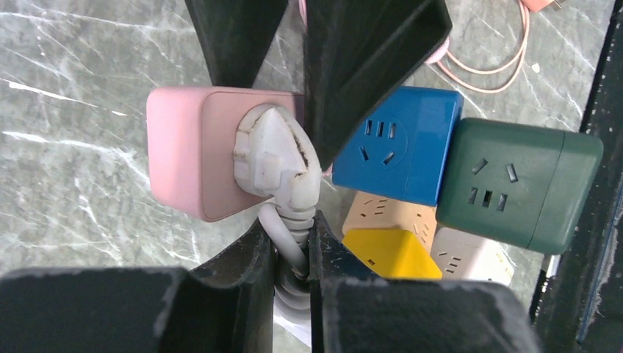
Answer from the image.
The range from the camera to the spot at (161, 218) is 0.283 meters.
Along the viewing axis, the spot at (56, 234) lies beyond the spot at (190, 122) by 0.176 meters.
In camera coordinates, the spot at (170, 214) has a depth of 0.285 meters.
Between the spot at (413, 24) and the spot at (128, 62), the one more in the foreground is the spot at (413, 24).
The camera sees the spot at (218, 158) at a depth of 0.102 meters.
